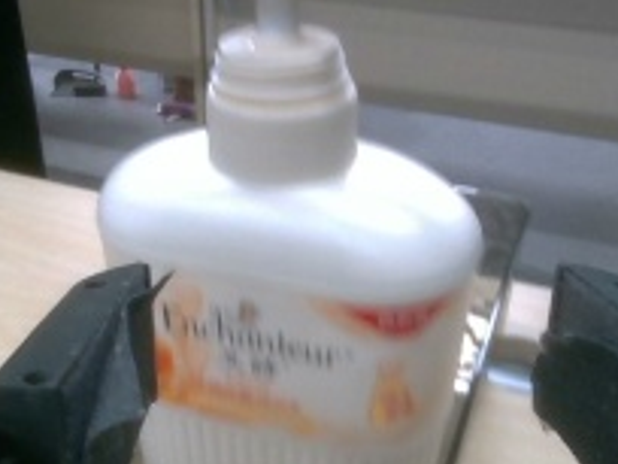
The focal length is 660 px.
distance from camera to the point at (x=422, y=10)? It's about 1454 mm away.
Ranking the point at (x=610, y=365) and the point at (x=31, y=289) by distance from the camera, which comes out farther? It would be the point at (x=31, y=289).
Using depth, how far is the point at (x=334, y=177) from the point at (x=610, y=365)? I get 88 mm.
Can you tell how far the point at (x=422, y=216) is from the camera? About 160 mm.
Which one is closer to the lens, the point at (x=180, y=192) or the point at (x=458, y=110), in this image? The point at (x=180, y=192) is closest.
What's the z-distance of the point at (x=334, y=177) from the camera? I'd say 159 mm.
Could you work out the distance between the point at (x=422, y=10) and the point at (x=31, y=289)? ~1227 mm
